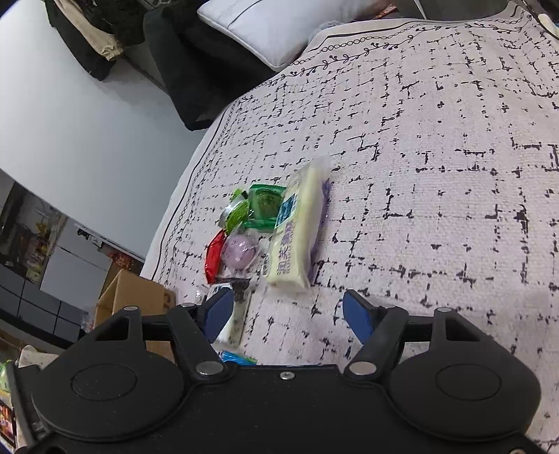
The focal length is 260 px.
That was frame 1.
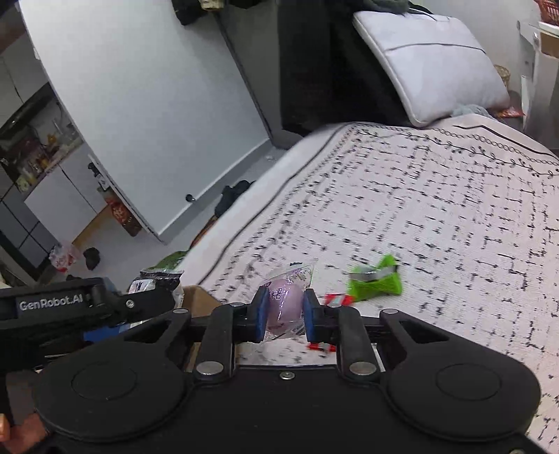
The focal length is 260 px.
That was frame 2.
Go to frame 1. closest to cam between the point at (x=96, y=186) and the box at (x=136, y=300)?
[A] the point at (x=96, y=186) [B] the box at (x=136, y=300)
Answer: B
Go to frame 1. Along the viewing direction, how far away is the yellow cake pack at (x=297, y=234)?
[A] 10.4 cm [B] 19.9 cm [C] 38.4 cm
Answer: B
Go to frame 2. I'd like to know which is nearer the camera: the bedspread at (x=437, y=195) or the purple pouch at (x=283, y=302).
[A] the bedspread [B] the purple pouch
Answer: B
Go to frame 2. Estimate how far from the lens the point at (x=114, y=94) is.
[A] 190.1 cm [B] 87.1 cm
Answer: B
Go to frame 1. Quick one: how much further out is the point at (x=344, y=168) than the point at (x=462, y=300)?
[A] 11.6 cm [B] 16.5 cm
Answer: A
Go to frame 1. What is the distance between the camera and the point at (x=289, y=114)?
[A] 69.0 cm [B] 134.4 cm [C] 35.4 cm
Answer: C
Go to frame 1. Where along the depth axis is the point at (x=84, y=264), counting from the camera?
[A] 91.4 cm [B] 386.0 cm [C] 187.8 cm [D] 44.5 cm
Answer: C
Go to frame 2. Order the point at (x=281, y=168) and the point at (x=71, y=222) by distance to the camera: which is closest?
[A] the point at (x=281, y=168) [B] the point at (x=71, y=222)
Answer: A
